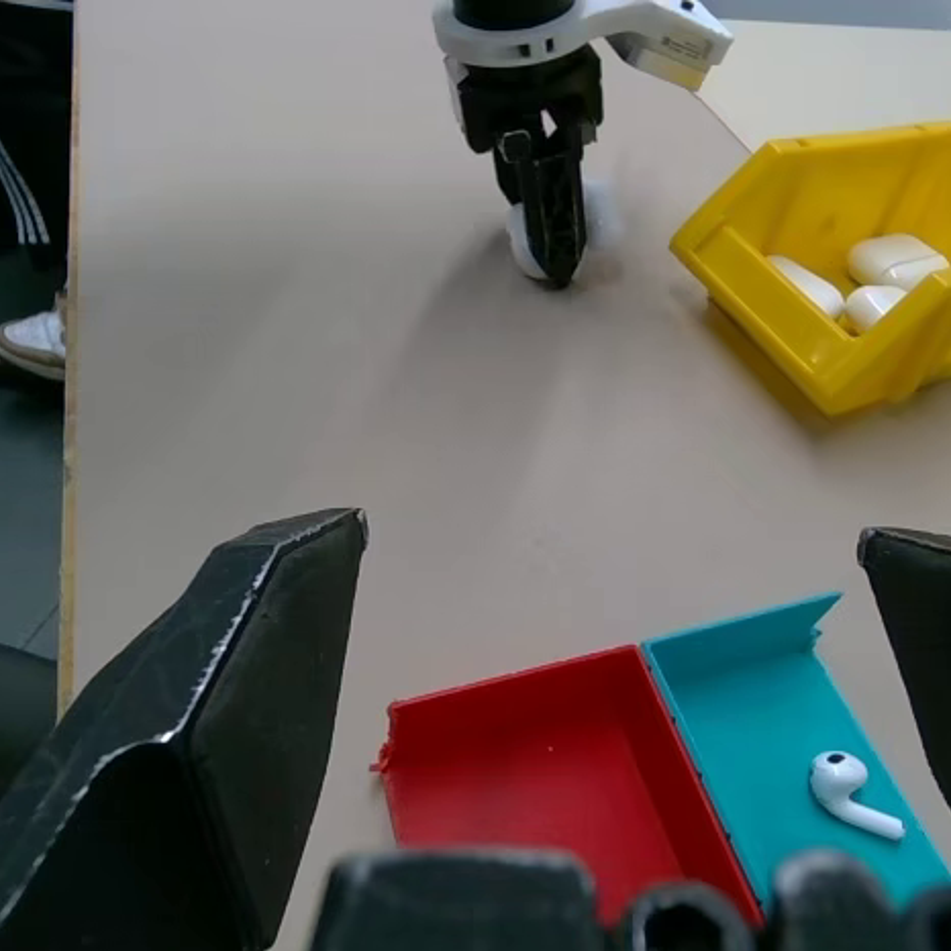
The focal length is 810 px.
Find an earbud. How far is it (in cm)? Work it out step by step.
Pixel: (837, 770)
Endpoints: (821, 753), (874, 833)
Span in pixels = √((874 - 821)² + (833 - 753)²) = 96 px
Real span ≈ 2.6 cm
Depth = focal length × real span / span in pixels = 810 × 2.6 / 96 = 21.9 cm
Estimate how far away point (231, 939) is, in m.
0.066
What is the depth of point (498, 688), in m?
0.209
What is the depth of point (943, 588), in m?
0.084
